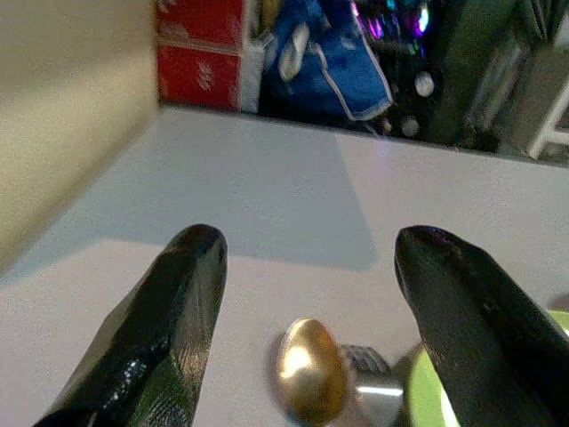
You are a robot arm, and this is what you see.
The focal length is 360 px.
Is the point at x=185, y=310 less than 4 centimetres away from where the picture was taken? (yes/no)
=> no
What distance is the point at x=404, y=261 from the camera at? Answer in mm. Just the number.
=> 101
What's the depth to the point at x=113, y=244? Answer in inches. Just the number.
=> 11.6
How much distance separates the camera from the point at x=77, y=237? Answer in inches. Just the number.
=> 11.6
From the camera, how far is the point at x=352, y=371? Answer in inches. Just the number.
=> 8.3
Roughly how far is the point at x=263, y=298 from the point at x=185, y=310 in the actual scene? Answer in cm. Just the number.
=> 20.3
